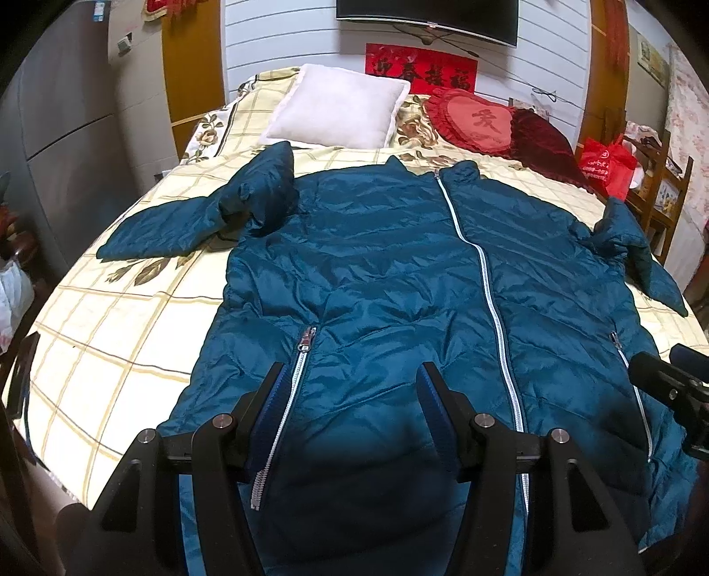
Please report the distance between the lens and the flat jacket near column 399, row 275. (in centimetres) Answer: 25.4 centimetres
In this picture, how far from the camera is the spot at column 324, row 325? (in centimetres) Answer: 22.8 centimetres
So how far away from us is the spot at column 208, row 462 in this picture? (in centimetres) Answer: 5.4 centimetres
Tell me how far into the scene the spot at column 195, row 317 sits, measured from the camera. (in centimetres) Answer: 25.5 centimetres
